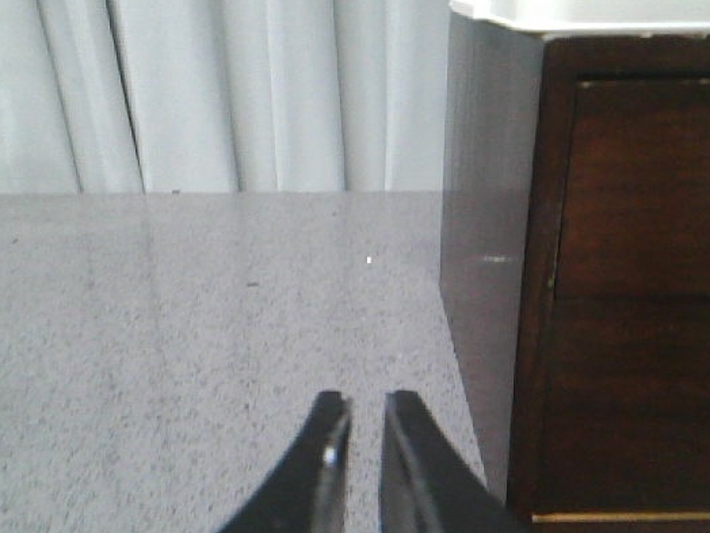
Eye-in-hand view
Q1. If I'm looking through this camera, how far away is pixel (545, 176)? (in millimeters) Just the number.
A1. 229

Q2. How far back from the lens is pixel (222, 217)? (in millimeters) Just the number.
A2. 727

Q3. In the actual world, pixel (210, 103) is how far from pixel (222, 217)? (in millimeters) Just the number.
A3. 138

